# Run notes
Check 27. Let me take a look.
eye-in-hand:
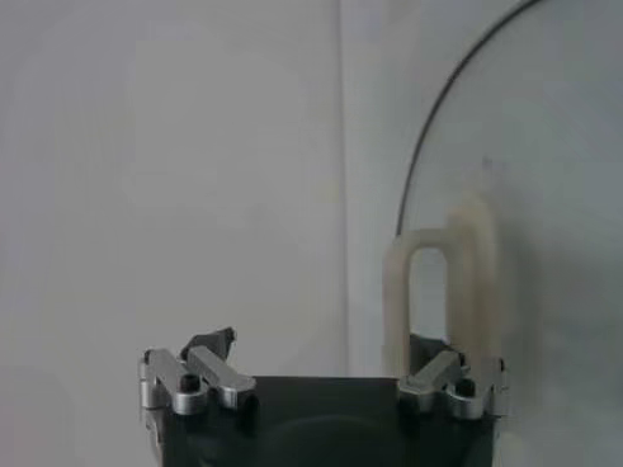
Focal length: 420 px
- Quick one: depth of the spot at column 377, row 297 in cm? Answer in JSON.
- {"result_cm": 38.7}
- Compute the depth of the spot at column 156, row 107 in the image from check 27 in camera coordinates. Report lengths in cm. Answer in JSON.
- {"result_cm": 44.9}
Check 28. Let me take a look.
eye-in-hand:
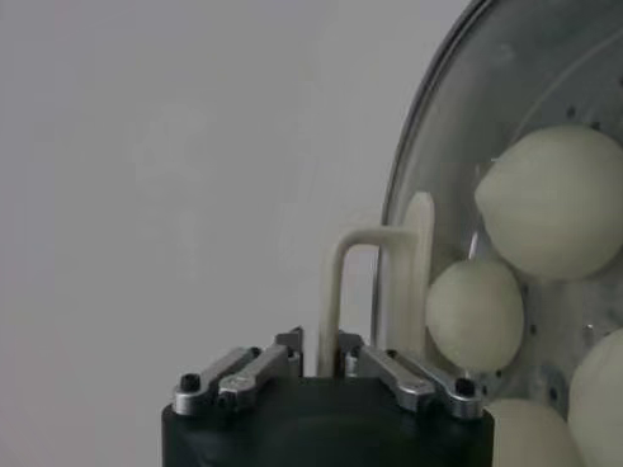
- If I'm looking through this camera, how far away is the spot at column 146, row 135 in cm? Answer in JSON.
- {"result_cm": 47.3}
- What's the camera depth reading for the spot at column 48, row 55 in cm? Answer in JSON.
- {"result_cm": 46.1}
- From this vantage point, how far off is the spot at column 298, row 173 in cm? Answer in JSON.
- {"result_cm": 48.6}
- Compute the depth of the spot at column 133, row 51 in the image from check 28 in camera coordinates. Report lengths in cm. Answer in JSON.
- {"result_cm": 46.7}
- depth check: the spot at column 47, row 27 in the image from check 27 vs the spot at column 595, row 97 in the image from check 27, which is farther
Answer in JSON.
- {"result": "spot at column 47, row 27 in the image from check 27"}
